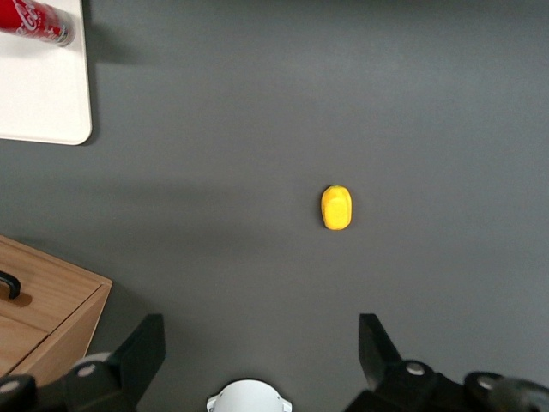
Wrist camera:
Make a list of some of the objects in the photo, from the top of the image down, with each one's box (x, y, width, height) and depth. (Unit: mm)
- red soda can: [0, 0, 75, 46]; 419 mm
- white tray: [0, 0, 92, 145]; 533 mm
- yellow computer mouse: [321, 185, 31, 45]; 546 mm
- wooden drawer box: [0, 236, 112, 149]; 501 mm

